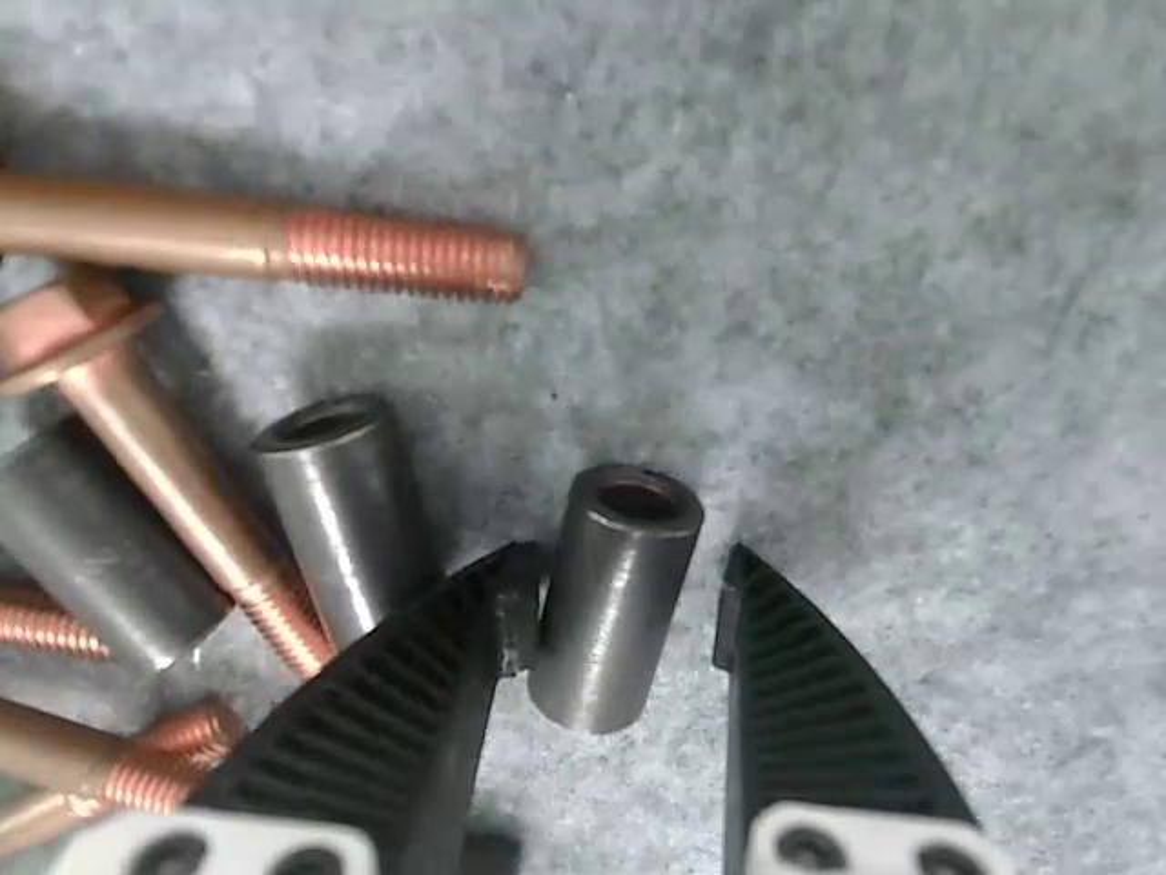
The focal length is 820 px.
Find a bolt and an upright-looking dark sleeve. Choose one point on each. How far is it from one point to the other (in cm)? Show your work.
Bolt: at (166, 456), depth ~ 10.6 cm
Upright-looking dark sleeve: at (620, 558), depth ~ 10.2 cm
Difference in the image plane ~ 5.9 cm
Depth difference = 10.6 - 10.2 = 0.4 cm
Distance = sqrt(difference in the image plane**2 + depth difference**2) = sqrt(5.9**2 + 0.4**2) = 5.9 cm
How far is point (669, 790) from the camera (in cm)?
14.1
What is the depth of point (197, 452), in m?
0.109
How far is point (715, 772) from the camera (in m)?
0.139
